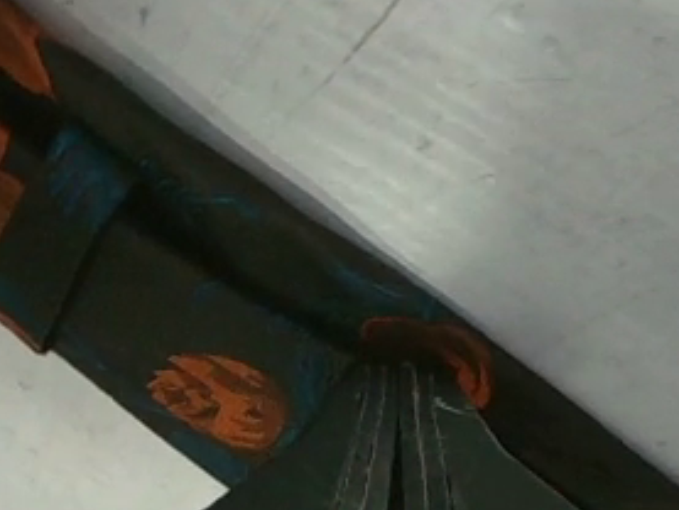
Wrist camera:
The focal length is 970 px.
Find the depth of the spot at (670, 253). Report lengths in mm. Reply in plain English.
I'd say 120 millimeters.

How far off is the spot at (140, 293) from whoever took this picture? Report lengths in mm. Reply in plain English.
The camera is 154 millimeters from the spot at (140, 293).

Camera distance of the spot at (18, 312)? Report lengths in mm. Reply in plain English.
It's 164 millimeters away.

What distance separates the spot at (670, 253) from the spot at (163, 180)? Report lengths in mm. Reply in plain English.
Approximately 73 millimeters.

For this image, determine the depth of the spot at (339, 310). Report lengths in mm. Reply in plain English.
145 millimeters, roughly.

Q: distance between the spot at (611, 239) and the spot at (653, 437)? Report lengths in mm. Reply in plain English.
About 34 millimeters apart.

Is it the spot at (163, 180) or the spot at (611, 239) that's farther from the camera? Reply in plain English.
My answer is the spot at (163, 180).

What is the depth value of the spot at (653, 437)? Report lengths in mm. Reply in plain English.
That's 139 millimeters.

